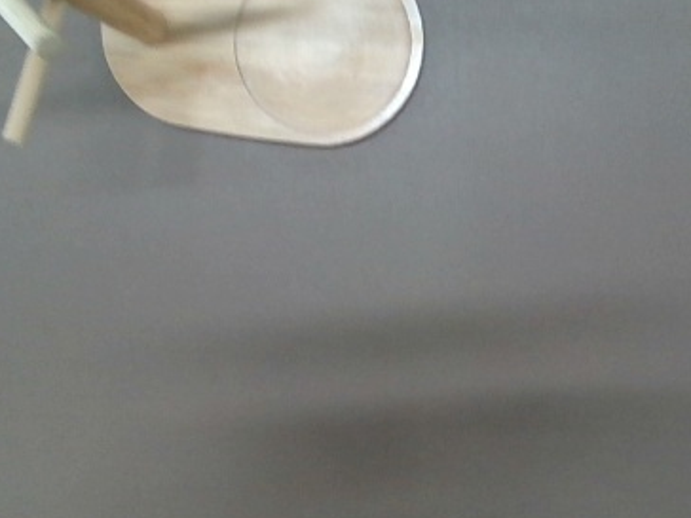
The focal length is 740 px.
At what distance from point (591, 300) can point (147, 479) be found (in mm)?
354

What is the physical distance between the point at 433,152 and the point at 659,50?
167 mm

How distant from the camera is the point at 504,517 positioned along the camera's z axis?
0.535 m

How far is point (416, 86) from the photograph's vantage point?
1.659 feet

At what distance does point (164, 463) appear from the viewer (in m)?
0.557

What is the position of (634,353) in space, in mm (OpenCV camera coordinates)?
(207, 68, 511)

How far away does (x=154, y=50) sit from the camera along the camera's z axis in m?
0.514

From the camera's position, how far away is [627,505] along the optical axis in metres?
0.524

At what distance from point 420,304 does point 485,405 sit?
0.288ft

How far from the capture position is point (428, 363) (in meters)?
0.527

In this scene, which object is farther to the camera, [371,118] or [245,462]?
[245,462]

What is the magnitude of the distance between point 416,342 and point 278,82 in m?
0.205

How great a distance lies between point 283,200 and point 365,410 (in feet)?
0.536

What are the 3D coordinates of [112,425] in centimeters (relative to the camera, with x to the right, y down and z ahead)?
(-17.3, 12.5, 55.7)

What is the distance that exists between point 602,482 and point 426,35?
344 millimetres

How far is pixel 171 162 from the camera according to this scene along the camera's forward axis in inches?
20.86

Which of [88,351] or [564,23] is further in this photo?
[88,351]

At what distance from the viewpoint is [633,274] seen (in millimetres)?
505

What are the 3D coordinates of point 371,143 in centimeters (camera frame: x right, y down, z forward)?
(1.8, -8.0, 51.4)

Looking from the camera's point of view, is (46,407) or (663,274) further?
(46,407)

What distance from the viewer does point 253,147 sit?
1.715ft
